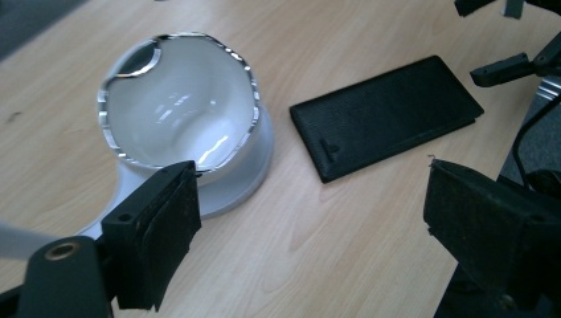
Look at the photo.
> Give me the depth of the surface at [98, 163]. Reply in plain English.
Roughly 12.5 in.
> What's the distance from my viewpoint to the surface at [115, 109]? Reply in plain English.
About 9.0 in.
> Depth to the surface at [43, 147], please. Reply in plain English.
13.0 in.
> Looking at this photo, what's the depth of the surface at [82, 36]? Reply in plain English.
Maybe 15.9 in.
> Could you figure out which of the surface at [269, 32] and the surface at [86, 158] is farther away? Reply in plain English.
That would be the surface at [269, 32].
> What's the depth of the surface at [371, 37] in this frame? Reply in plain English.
I'd say 14.8 in.
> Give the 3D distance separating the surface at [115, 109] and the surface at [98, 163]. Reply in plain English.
They're about 4.8 in apart.
